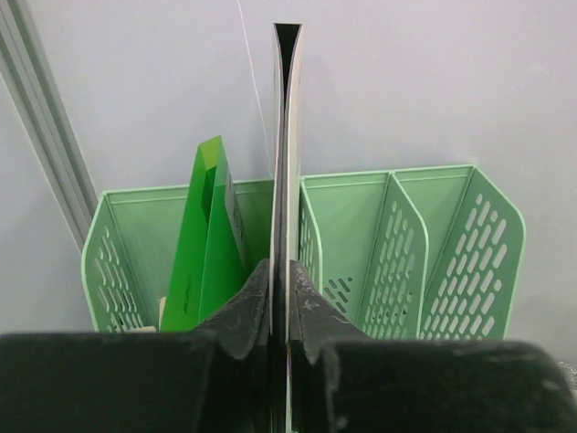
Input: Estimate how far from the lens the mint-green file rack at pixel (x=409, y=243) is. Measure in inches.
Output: 12.7 in
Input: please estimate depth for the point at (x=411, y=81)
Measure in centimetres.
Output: 32.7 cm
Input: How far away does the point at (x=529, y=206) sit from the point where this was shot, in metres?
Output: 0.379 m
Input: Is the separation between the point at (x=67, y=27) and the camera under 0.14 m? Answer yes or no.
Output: no
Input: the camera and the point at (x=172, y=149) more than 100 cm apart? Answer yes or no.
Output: no
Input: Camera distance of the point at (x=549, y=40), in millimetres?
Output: 290 mm
